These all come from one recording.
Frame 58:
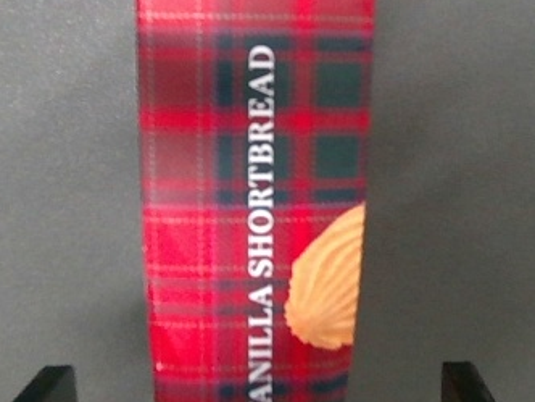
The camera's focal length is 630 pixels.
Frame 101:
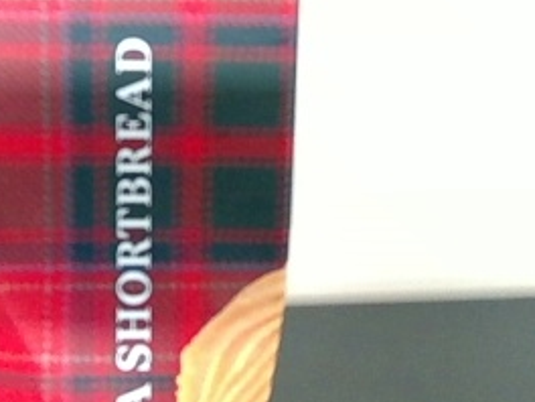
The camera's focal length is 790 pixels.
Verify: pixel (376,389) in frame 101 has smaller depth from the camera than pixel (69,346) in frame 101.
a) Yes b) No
b)
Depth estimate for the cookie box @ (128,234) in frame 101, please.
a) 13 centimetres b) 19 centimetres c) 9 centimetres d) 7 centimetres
c)
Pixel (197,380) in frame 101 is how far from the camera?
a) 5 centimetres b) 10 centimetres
b)
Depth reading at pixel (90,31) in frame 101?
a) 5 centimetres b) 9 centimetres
b)
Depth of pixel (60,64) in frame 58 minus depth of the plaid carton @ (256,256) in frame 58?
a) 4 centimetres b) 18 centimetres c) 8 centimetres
c)
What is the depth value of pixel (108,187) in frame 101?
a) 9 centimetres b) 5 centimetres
a)
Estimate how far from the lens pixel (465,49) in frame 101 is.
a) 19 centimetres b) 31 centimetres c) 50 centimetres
c)
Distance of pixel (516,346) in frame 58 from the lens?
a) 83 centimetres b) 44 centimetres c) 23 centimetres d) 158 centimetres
c)
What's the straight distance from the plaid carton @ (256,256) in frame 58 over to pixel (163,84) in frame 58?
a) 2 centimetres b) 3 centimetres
b)
